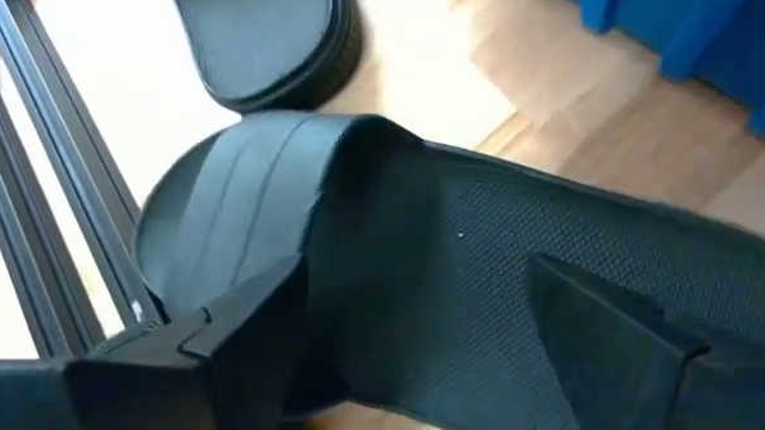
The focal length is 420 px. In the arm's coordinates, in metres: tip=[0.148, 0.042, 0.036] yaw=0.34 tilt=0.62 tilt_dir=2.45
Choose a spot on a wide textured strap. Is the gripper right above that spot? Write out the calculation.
Wide textured strap: at (254, 197)
Going straight down, the gripper lands at: (443, 275)
Gap right in the image ~ -0.053 m
Gap up in the image ~ 0.024 m
Image right, in the arm's axes = (cos(yaw), sin(yaw)) = (cos(0.34), sin(0.34)) = (0.943, 0.333)
Image up, in the arm's axes = (-sin(yaw), cos(yaw)) = (-0.333, 0.943)
Move = gap right * image right + gap up * image up = -0.053 * (0.943, 0.333) + 0.024 * (-0.333, 0.943) = (-0.058, 0.005) m
New position = tip + move = (0.148, 0.042) + (-0.058, 0.005) = (0.090, 0.047) m
Distance to move = sqrt((-0.058)**2 + 0.005**2) = 0.058 m
Lined up (within 0.02 m)? 0.058 >= 0.02, so no
